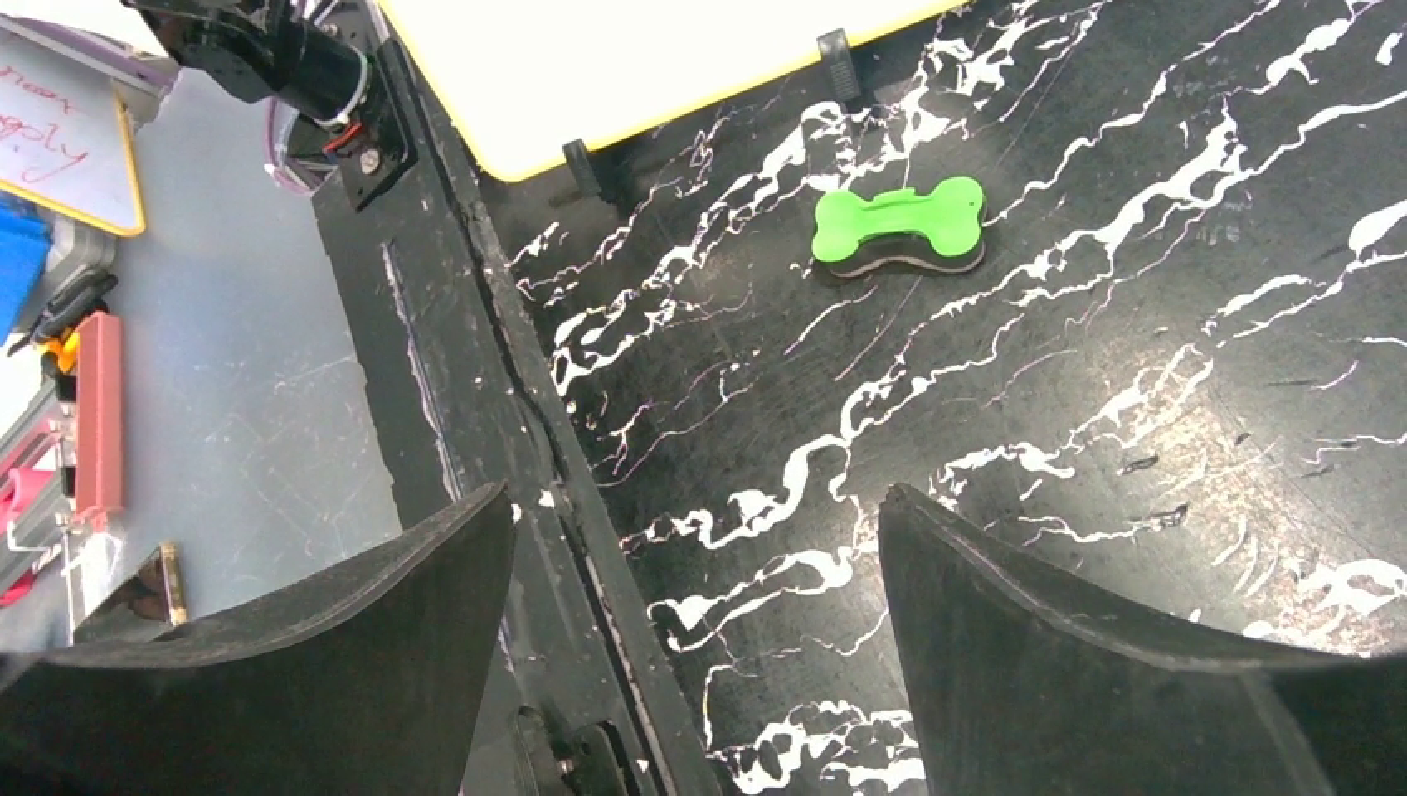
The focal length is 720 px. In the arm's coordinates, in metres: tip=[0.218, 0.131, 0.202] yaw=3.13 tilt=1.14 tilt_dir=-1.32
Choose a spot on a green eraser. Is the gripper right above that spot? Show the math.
Green eraser: at (939, 216)
Spot straight below the gripper: (895, 519)
Gap right in the image ≈ 0.033 m
Gap up in the image ≈ 0.125 m
Image right, in the arm's axes = (cos(yaw), sin(yaw)) = (cos(3.13), sin(3.13)) = (-1.000, 0.012)
Image up, in the arm's axes = (-sin(yaw), cos(yaw)) = (-0.012, -1.000)
Move = gap right × image right + gap up × image up = 0.033 × (-1.000, 0.012) + 0.125 × (-0.012, -1.000) = (-0.035, -0.125) m
New position = tip + move = (0.218, 0.131) + (-0.035, -0.125) = (0.183, 0.006) m
Distance to move = √((-0.035)² + (-0.125)²) = 0.130 m
Lined up (within 0.02 m)? 0.130 ≥ 0.02, so no
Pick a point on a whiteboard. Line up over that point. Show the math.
Whiteboard: at (555, 73)
Spot straight below the gripper: (895, 519)
Gap right in the image ≈ -0.156 m
Gap up in the image ≈ 0.240 m
Image right, in the arm's axes = (cos(yaw), sin(yaw)) = (cos(3.13), sin(3.13)) = (-1.000, 0.012)
Image up, in the arm's axes = (-sin(yaw), cos(yaw)) = (-0.012, -1.000)
Move = gap right × image right + gap up × image up = -0.156 × (-1.000, 0.012) + 0.240 × (-0.012, -1.000) = (0.153, -0.242) m
New position = tip + move = (0.218, 0.131) + (0.153, -0.242) = (0.371, -0.111) m
Distance to move = √(0.153² + (-0.242)²) = 0.286 m
Lined up before the move (within 0.02 m)? 0.286 ≥ 0.02, so no
